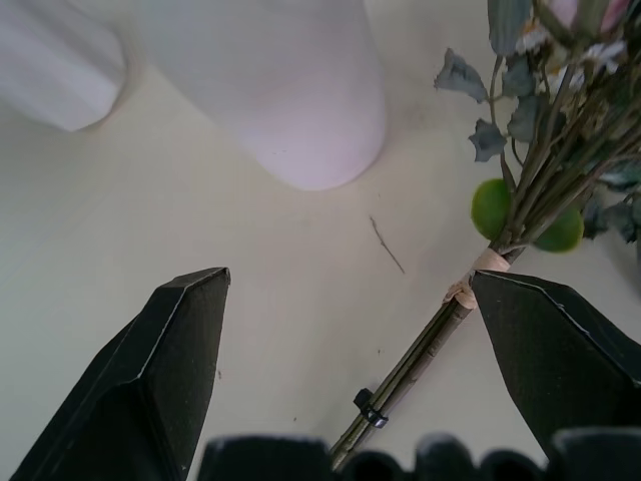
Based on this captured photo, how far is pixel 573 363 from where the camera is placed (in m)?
0.066

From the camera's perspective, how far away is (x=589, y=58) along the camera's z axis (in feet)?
0.484

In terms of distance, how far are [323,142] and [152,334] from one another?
0.130 m

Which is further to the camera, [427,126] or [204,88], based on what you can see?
[427,126]

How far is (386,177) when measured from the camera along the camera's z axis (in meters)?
0.216

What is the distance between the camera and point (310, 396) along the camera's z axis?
196 millimetres

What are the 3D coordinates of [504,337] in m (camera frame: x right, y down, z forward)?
(0.042, 0.022, 0.089)

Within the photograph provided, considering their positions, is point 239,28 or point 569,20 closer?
point 239,28

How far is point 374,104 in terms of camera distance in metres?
0.181

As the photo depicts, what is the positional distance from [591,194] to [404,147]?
9.1 cm

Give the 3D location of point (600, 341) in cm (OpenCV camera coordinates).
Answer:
(4.6, 1.6, 6.3)

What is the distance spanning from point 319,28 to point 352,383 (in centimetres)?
15.3

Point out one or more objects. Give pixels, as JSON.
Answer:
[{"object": "tied stems", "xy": [471, 290]}]

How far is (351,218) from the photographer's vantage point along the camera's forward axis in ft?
0.707

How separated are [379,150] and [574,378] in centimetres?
16.6

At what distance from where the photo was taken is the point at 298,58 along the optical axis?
0.421ft

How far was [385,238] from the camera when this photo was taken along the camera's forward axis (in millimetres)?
208

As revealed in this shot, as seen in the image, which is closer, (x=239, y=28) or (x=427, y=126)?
(x=239, y=28)
